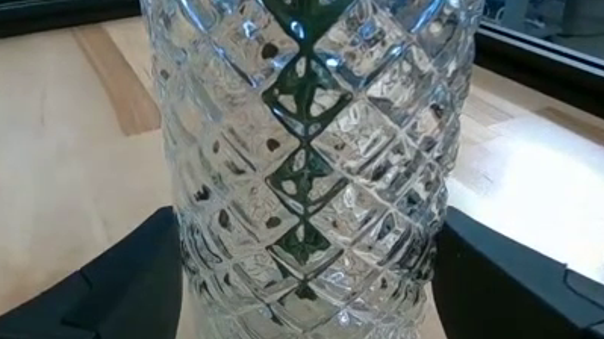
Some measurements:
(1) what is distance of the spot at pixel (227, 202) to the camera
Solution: 0.078 metres
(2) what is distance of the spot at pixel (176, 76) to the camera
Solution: 0.073 metres
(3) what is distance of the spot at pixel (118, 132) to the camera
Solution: 0.230 metres
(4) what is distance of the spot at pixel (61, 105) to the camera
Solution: 0.255 metres
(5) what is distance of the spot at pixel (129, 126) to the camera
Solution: 0.236 metres
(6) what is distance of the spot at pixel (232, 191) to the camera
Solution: 0.076 metres
